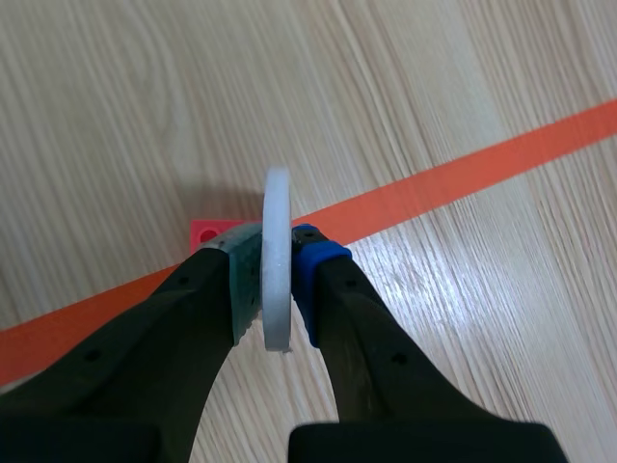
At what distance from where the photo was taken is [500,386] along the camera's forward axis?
0.210 m

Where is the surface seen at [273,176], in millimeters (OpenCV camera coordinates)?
(-12, -15, 107)

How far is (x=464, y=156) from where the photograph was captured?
214 mm

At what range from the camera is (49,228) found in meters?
0.159

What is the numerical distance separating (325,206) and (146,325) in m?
0.130

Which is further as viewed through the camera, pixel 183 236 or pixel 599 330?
pixel 599 330

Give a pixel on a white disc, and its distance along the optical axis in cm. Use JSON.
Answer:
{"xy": [278, 253], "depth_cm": 9.1}

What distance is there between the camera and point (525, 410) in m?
0.213

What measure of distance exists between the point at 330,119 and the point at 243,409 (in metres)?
0.148

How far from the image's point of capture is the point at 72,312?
159 mm

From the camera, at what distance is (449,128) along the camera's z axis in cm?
21.2

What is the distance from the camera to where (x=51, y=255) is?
0.519ft

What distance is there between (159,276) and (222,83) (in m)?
0.096

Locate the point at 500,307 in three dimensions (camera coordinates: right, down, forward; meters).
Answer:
(0.106, 0.044, 0.214)

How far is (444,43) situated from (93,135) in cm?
19.1

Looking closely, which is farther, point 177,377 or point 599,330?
point 599,330

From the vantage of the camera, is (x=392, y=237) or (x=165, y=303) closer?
(x=165, y=303)

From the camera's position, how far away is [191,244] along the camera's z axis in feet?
0.540

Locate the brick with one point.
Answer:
(213,234)
